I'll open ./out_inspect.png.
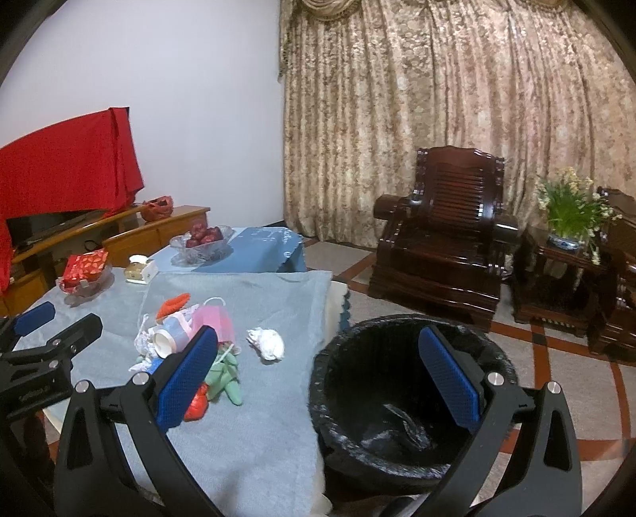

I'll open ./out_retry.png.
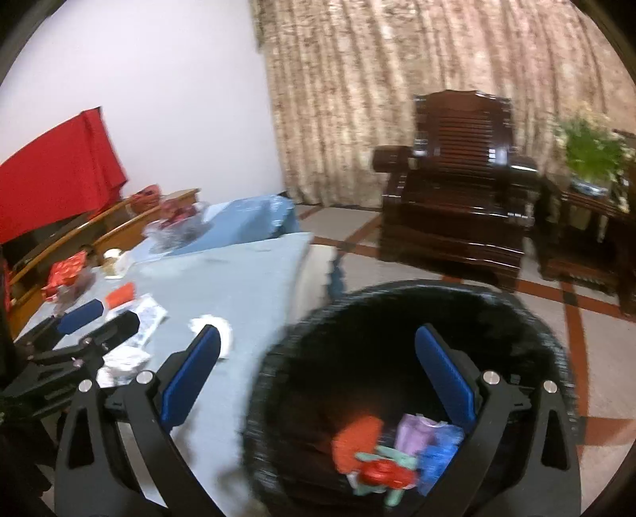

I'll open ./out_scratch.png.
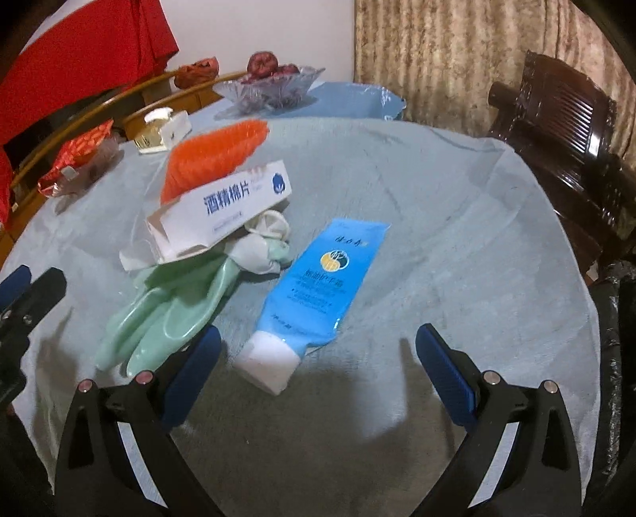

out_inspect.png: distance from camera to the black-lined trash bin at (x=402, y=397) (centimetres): 46.9
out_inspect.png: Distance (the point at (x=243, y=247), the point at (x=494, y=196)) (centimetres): 161.5
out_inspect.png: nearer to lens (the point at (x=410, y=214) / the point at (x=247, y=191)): point at (x=410, y=214)
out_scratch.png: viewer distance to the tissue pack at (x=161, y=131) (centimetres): 35.0
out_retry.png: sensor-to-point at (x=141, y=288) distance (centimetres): 49.2
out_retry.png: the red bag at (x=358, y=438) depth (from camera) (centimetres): 30.3
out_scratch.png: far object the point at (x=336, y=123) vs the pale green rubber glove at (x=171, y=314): point at (x=336, y=123)
